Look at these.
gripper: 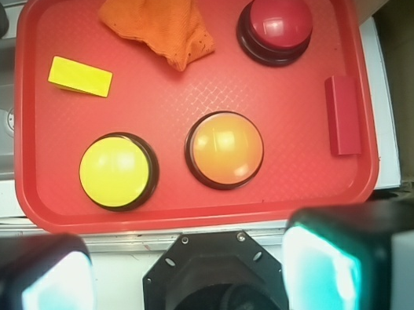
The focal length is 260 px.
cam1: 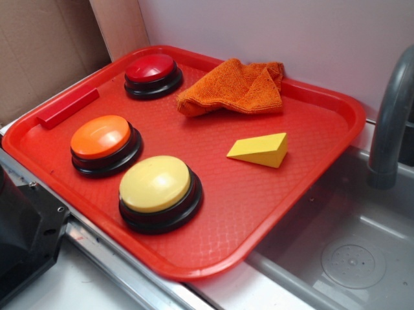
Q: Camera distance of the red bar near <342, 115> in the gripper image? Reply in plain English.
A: About 11.4 inches from the camera.
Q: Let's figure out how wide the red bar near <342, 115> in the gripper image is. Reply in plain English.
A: 1.4 inches or so.
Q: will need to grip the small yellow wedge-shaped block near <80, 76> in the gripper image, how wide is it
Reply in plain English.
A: It measures about 1.3 inches.
